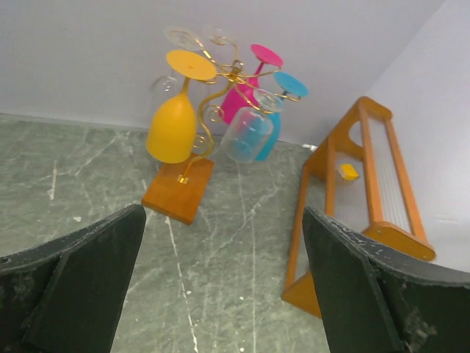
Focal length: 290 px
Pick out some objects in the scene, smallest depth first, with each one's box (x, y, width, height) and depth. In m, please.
yellow wine glass: [146, 50, 71, 113], 0.465 m
clear wine glass: [221, 89, 62, 74], 0.467 m
clear wine glass: [164, 25, 38, 26], 0.476 m
wooden rack: [282, 97, 153, 220], 0.480 m
clear wine glass: [147, 70, 31, 51], 0.528 m
clear wine glass: [202, 25, 32, 21], 0.571 m
pink wine glass: [221, 44, 62, 80], 0.634 m
wine glass holder: [142, 26, 161, 198], 0.676 m
small yellow block: [338, 164, 21, 17], 0.752 m

